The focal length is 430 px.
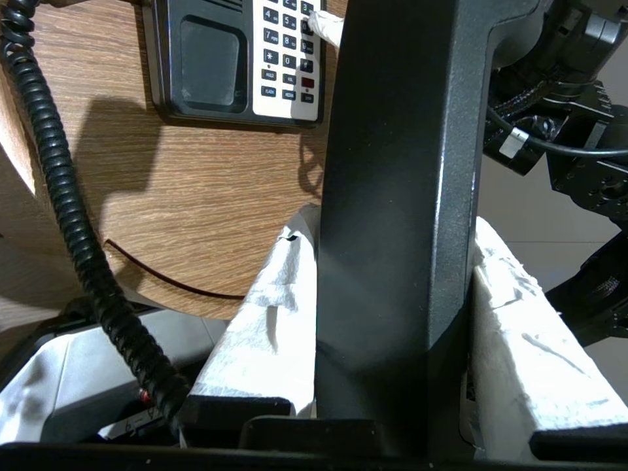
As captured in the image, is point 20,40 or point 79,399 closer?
point 20,40

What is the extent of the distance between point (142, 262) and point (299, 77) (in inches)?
7.38

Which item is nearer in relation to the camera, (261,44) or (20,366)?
(261,44)

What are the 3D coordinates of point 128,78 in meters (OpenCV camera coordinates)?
(-0.126, -0.107, 0.303)

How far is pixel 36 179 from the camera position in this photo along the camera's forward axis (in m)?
0.25

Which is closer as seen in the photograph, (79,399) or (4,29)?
(4,29)

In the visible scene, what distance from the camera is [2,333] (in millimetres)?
764

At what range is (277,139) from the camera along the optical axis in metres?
0.40

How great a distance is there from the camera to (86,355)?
1.922ft

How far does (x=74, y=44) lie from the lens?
0.935ft

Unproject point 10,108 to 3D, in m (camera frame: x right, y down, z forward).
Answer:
(-0.164, -0.069, 0.245)

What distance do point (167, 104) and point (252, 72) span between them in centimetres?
6.8

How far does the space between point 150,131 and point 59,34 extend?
0.250 feet

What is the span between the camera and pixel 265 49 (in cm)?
32.2

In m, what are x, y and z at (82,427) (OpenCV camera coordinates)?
(-0.301, 0.252, 0.576)

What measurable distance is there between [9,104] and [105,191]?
7.6 centimetres

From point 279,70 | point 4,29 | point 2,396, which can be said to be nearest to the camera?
point 4,29

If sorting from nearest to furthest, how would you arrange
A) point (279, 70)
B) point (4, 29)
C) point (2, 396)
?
point (4, 29)
point (279, 70)
point (2, 396)

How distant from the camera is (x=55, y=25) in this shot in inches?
11.01

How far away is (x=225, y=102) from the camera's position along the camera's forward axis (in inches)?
12.46

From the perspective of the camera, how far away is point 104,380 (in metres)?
0.60

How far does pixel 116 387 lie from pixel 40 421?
0.300 feet

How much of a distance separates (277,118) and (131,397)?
48.7 cm
